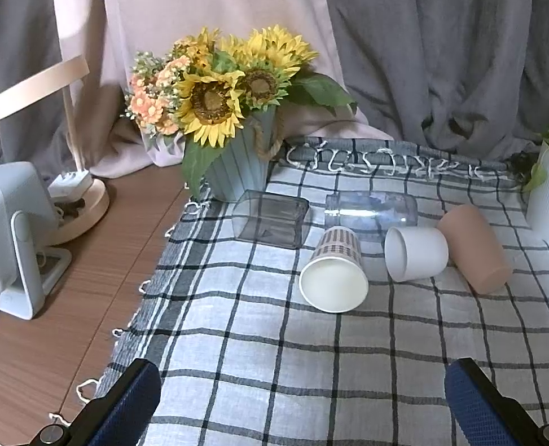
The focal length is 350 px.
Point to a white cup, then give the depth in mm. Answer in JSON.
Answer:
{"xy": [417, 252], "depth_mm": 374}

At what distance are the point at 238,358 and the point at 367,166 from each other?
43.4 centimetres

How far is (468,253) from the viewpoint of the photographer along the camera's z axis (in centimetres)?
38.0

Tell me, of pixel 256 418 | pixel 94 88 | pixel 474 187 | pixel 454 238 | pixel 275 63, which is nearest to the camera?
pixel 256 418

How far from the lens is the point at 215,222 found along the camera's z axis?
1.744 feet

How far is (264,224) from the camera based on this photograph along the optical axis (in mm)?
517

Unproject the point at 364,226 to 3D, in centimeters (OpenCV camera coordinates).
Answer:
(12.7, 0.4, 47.8)

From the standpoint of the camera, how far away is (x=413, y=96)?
537 millimetres

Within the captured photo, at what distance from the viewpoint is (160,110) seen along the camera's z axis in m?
0.383

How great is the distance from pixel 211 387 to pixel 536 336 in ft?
1.270

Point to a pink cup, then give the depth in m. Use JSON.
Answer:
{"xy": [476, 250], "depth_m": 0.374}

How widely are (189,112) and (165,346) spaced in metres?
0.277

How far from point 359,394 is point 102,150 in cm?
71.0

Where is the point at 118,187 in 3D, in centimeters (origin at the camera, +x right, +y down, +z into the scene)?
(-32.2, -7.9, 66.7)

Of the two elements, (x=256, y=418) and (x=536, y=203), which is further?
(x=536, y=203)

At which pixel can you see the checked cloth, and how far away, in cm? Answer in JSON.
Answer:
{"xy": [306, 387], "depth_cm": 31.0}

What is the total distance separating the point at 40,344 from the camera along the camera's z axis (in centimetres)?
36.8

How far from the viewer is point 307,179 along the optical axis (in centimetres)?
61.6

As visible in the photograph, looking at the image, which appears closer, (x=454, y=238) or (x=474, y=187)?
(x=454, y=238)

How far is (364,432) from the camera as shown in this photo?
0.266 metres

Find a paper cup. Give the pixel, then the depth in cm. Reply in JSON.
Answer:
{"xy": [335, 269], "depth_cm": 35.5}
